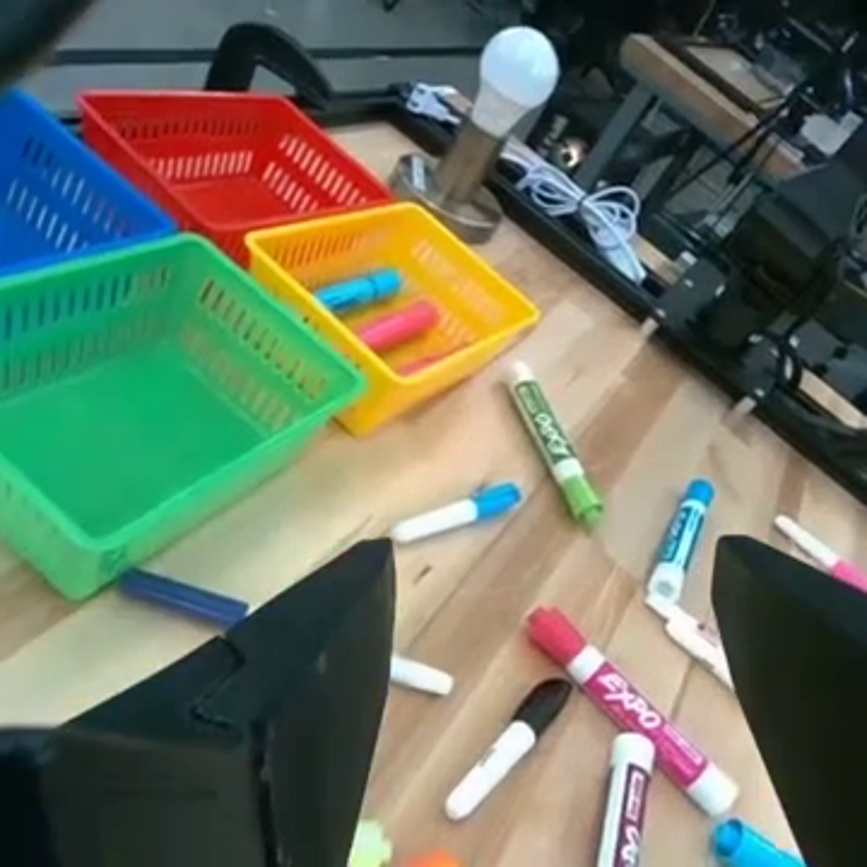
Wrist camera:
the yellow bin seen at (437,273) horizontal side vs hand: Left
